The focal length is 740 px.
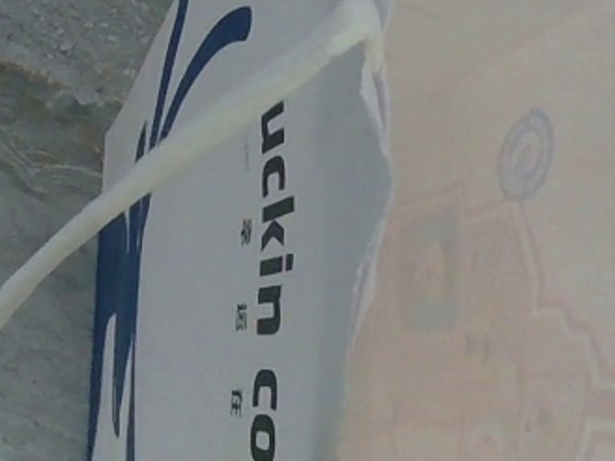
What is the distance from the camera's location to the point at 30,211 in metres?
0.333

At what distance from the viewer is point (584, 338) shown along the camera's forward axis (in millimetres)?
289

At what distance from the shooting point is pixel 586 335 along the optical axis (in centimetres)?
28.8

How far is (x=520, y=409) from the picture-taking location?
0.308 m

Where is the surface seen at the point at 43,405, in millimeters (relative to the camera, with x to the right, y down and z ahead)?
(-118, 78, 324)

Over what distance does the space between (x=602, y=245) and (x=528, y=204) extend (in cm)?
4.2

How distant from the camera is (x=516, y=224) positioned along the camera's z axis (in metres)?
0.323

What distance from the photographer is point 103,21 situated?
1.173 ft

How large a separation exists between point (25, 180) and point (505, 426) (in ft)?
0.788

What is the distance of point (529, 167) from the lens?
0.321 metres

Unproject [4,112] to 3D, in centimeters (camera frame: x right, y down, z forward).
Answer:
(-13.8, -5.4, 33.4)

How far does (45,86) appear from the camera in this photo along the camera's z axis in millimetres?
343

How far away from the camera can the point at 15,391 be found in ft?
1.051

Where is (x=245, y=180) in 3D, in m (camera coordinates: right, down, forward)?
(-0.011, -0.009, 0.136)

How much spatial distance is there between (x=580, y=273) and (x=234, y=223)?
19.9 centimetres
